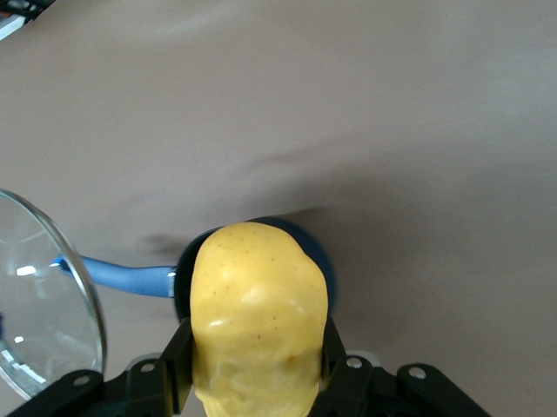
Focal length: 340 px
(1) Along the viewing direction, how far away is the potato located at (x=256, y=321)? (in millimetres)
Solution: 117
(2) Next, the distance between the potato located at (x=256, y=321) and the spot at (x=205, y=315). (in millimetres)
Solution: 21
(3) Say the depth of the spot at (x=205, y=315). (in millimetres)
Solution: 125
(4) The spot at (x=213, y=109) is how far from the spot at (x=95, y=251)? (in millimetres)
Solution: 310
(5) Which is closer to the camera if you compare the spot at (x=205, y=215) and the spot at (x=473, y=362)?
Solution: spot at (x=473, y=362)
